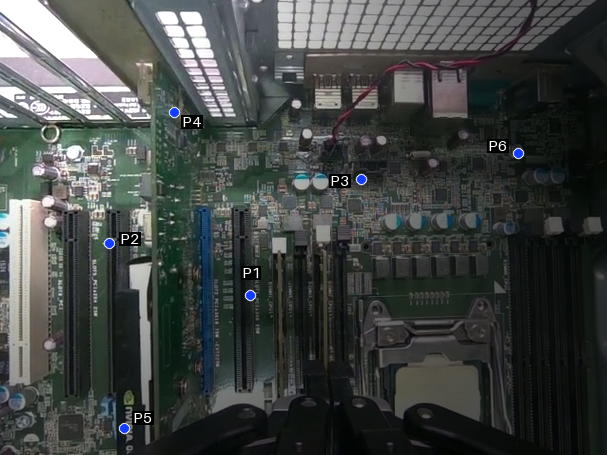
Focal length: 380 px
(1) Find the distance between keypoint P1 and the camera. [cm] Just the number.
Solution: 18.9
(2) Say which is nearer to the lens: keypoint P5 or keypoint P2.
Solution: keypoint P5
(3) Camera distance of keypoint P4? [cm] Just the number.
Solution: 14.0
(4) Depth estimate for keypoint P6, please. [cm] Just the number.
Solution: 20.0
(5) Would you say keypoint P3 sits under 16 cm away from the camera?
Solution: No.
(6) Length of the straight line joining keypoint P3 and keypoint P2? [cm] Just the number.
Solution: 12.9
